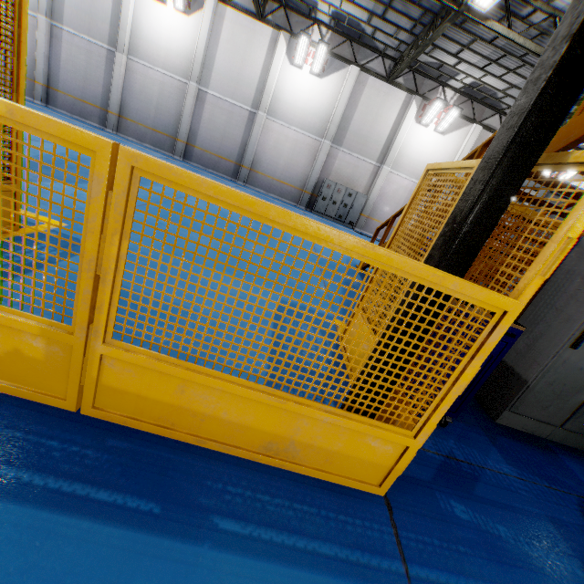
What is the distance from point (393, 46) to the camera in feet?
49.1

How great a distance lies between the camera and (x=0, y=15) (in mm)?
2426

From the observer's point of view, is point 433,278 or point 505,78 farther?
point 505,78

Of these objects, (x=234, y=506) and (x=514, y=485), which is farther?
(x=514, y=485)

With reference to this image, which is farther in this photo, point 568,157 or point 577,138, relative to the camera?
point 577,138

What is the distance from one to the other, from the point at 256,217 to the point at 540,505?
3.27 metres

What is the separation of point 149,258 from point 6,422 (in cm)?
117

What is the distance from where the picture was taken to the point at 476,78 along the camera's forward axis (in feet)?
48.1

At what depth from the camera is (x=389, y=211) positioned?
18922 mm

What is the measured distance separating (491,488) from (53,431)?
124 inches

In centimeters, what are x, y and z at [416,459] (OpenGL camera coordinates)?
(101, -136, -238)

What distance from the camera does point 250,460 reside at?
1.83m

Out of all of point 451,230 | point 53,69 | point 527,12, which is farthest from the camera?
point 53,69

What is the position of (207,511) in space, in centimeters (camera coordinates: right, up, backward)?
(-43, -112, -149)

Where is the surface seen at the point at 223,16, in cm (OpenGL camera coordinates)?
(-361, 1443, -1531)

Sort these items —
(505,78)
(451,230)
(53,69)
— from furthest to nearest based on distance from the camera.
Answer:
(53,69), (505,78), (451,230)

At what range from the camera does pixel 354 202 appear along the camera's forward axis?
59.4ft

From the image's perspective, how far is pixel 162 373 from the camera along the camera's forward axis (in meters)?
1.62

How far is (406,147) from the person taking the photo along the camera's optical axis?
17531 millimetres

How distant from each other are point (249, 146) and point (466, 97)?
12.7 meters

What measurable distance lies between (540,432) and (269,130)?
1827 cm

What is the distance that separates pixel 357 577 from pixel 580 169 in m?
2.30

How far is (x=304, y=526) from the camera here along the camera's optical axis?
160cm
